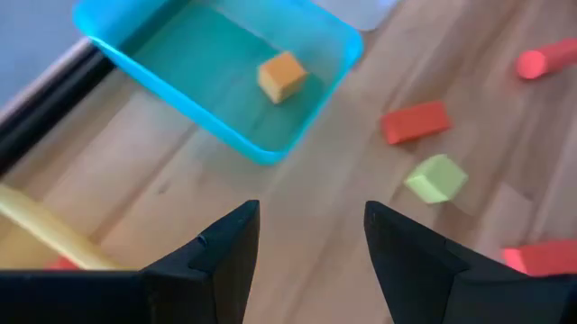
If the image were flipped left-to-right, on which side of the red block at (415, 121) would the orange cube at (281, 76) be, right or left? right
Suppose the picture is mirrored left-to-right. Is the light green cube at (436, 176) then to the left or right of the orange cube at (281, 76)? left
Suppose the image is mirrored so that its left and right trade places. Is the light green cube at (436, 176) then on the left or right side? left
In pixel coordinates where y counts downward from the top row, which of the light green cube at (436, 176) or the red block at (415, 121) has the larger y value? the light green cube
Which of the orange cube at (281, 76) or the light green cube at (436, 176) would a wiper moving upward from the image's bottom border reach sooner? the light green cube
